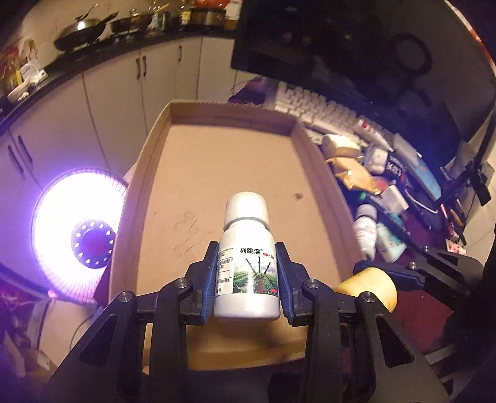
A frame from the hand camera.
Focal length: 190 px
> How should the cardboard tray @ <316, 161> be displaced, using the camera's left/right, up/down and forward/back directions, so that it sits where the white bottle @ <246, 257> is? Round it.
left 4 inches, down 3 inches, back 6 inches
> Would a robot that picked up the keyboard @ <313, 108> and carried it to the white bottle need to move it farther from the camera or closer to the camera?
closer
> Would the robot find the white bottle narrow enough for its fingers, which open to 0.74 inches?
no
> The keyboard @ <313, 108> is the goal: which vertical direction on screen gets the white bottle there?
up
